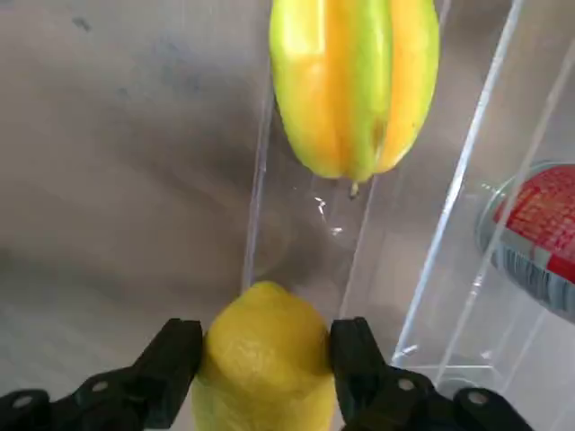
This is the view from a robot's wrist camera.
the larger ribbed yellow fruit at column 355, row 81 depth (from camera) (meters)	0.129
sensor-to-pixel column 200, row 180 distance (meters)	0.198
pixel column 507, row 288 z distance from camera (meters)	0.265
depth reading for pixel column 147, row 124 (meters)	0.182
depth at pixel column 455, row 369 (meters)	0.292
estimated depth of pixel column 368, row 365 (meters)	0.106
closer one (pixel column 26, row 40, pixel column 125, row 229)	pixel column 26, row 40
